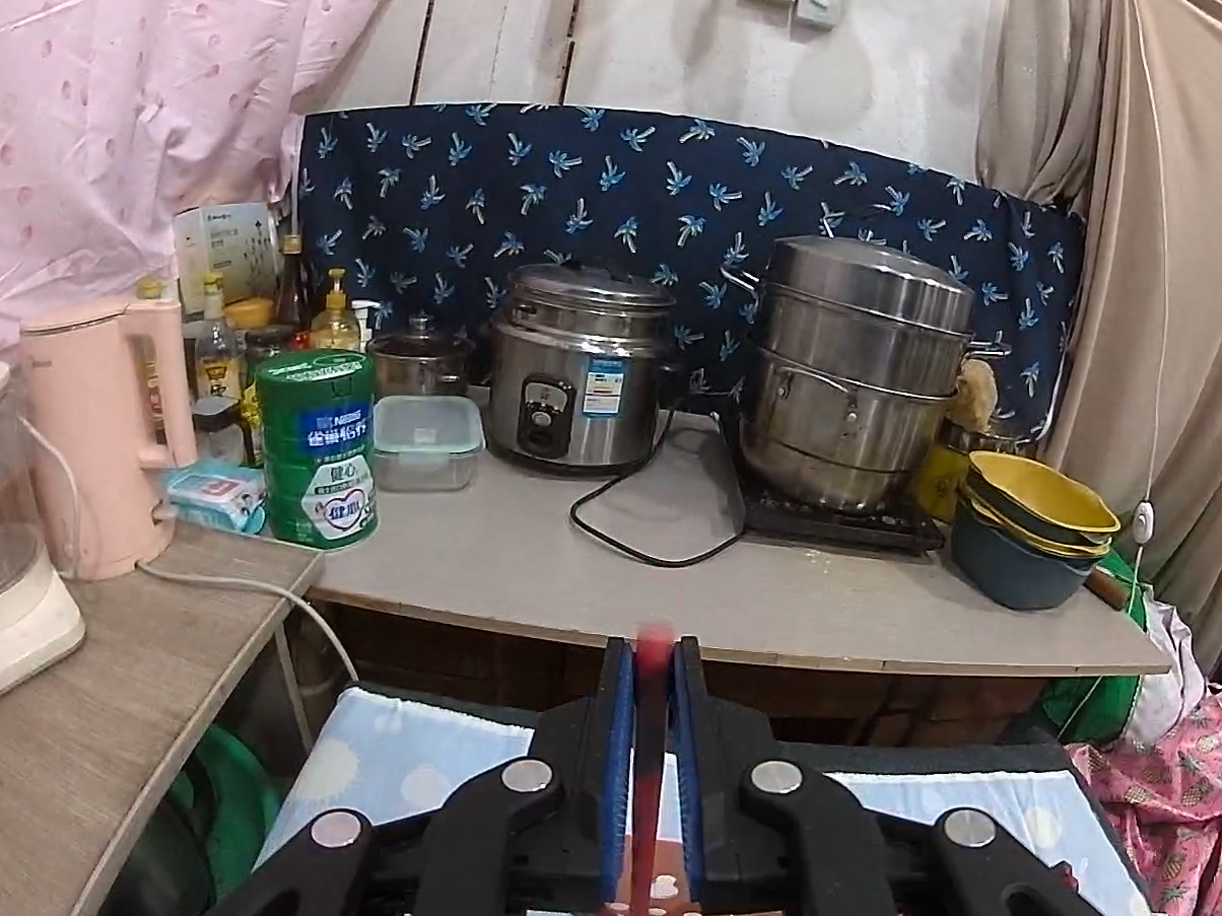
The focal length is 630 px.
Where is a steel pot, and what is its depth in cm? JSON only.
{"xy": [832, 440], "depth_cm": 72.7}
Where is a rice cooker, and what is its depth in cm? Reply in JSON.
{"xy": [579, 339], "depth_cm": 75.7}
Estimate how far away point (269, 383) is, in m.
0.508
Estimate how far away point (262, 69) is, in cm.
64.6
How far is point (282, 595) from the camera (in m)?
0.471
